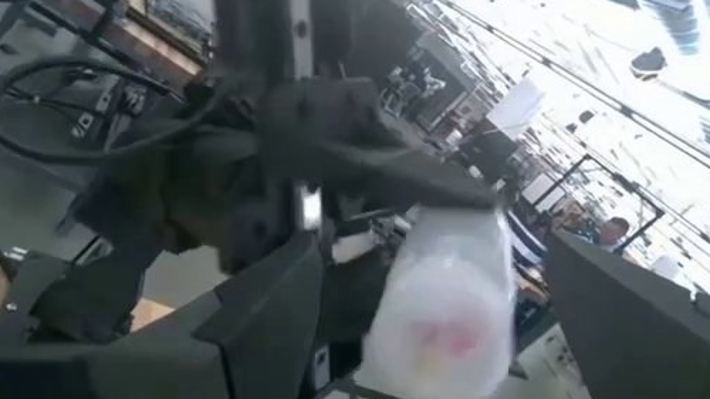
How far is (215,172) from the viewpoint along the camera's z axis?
0.20 meters

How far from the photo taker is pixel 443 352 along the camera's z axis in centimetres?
10.3

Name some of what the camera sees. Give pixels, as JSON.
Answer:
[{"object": "clear bottle", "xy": [440, 303]}]

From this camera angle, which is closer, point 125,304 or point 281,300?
point 281,300

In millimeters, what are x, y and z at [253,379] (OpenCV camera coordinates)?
(-16, 29, 76)

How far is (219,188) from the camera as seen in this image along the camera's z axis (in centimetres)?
19.7

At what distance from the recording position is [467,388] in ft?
0.34

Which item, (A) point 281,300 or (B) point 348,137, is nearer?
(A) point 281,300

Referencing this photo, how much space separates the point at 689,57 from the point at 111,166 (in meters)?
3.18

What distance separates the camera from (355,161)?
154 millimetres

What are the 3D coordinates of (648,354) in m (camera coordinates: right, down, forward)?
(0.042, 0.022, 0.064)

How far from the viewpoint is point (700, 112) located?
9.135ft

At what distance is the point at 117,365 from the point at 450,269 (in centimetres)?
7.7

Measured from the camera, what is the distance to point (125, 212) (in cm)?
25.5

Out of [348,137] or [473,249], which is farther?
[348,137]

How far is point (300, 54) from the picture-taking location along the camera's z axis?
0.562 feet

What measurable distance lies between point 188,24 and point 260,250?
4.772ft
